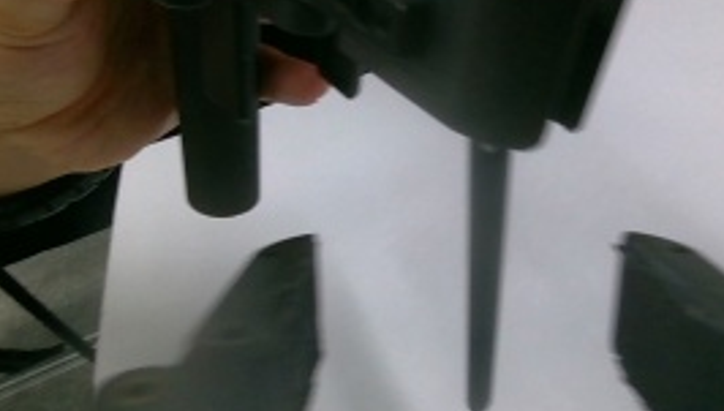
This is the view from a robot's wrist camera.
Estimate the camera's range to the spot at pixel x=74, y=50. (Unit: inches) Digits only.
6.3
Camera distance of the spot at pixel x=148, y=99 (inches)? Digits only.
7.6
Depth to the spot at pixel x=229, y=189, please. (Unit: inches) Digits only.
8.3
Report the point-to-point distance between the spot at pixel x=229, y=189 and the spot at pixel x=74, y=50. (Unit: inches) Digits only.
2.7
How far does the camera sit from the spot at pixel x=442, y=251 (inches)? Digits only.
11.7
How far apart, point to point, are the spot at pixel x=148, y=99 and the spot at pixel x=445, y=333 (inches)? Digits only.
5.9
